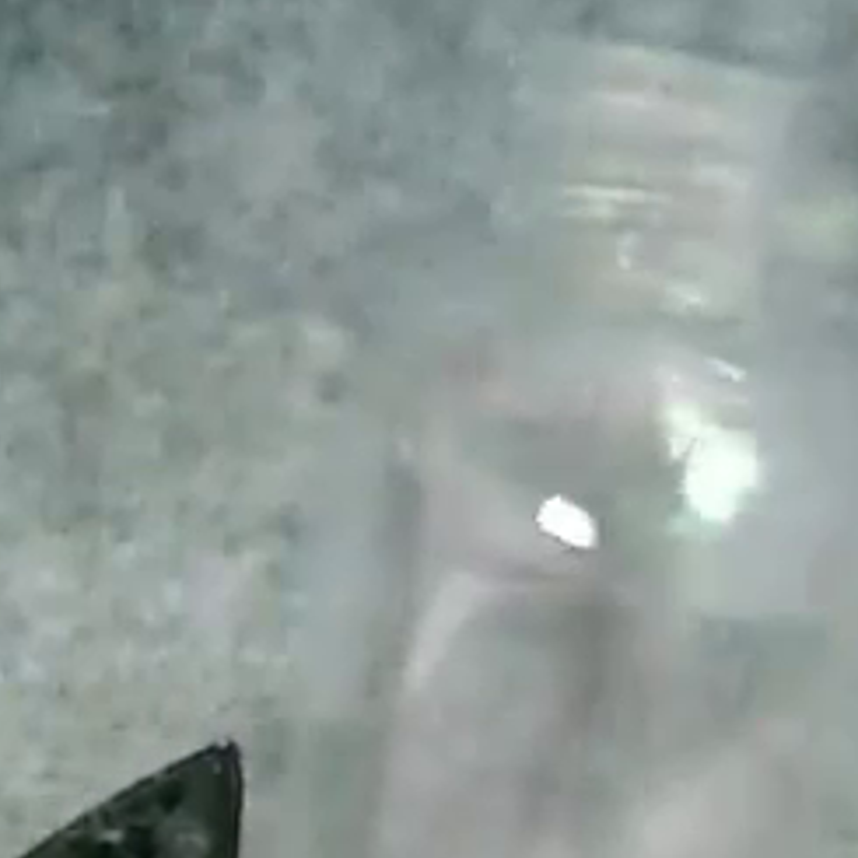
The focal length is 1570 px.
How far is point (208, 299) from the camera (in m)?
0.132
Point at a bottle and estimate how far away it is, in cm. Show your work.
Location: (600, 548)
Edges: (321, 688), (807, 797)
Apparent size = sqrt((807 - 321)^2 + (797 - 688)^2) = 498 px
True size: about 4.9 cm
Depth = focal length * true size / apparent size = 1570 * 4.9 / 498 = 15.4 cm
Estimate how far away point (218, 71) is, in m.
0.126
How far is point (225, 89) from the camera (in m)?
0.126
